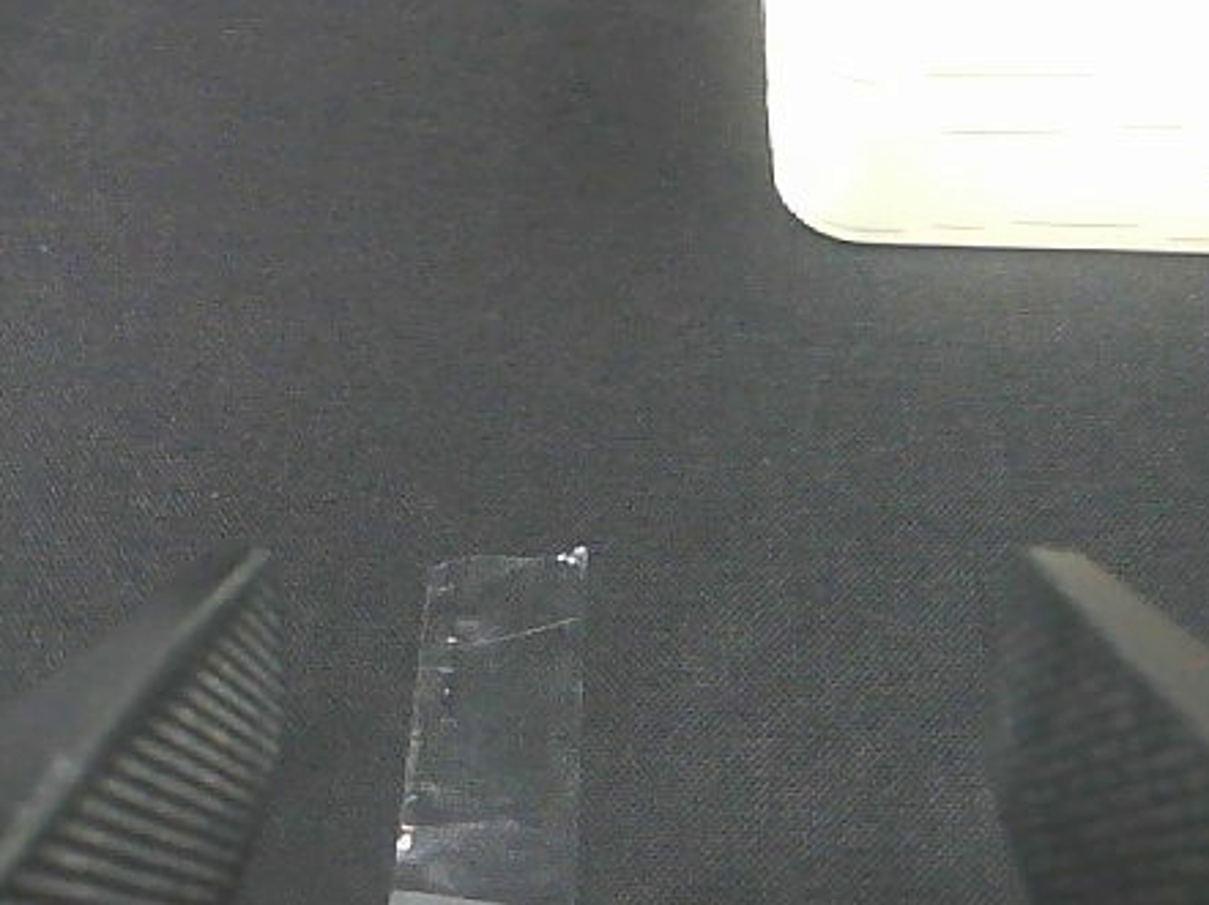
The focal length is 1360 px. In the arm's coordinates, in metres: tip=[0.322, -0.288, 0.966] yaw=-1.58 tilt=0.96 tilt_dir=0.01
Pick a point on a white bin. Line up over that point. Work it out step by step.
White bin: pixel (1098, 45)
Going straight down, the gripper lands: below the picture
Gap right in the picture ≈ 0.121 m
Gap up in the picture ≈ 0.210 m
Picture right, in the arm's axes = (cos(yaw), sin(yaw)) = (cos(-1.58), sin(-1.58)) = (-0.009, -1.000)
Picture up, in the arm's axes = (-sin(yaw), cos(yaw)) = (1.000, -0.009)
Move = gap right × picture right + gap up × picture up = 0.121 × (-0.009, -1.000) + 0.210 × (1.000, -0.009) = (0.209, -0.123) m
Target = tip + move = (0.322, -0.288) + (0.209, -0.123) = (0.531, -0.411) m
Distance to move = √(0.209² + (-0.123)²) = 0.243 m
Lined up before the move (within 0.02 m)? 0.243 ≥ 0.02, so no
